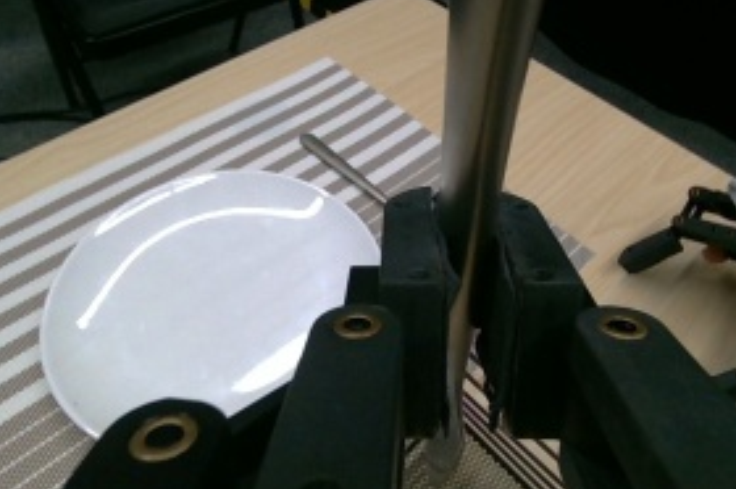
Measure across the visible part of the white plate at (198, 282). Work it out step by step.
Actual size ≈ 19.8 cm
Edges: (50, 388), (346, 206)
Apparent size = √((346 − 50)² + (388 − 206)²) = 347 px
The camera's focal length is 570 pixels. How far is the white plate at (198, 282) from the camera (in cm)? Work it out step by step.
Distance = focal length × actual size / apparent size = 570 × 19.8 / 347 = 32.5 cm
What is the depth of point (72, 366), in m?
0.312
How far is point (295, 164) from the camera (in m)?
0.439
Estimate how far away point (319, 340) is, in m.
0.068
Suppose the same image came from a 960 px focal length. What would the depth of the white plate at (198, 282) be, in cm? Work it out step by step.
Distance = focal length × actual size / apparent size = 960 × 19.8 / 347 = 54.8 cm
